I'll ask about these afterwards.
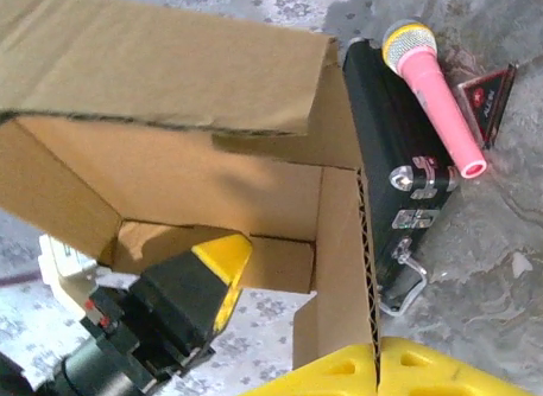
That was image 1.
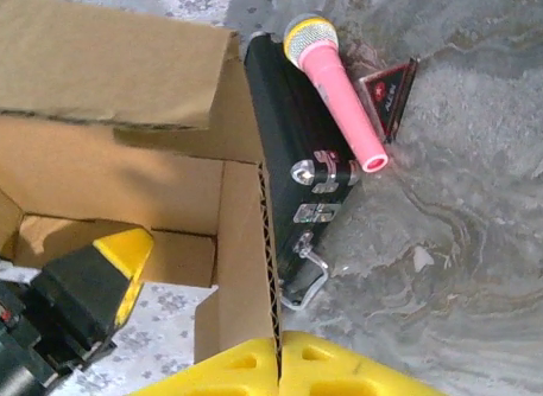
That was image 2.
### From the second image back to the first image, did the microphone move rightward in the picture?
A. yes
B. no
A.

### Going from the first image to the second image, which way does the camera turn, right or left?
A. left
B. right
B.

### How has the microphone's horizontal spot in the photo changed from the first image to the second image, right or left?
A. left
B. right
A.

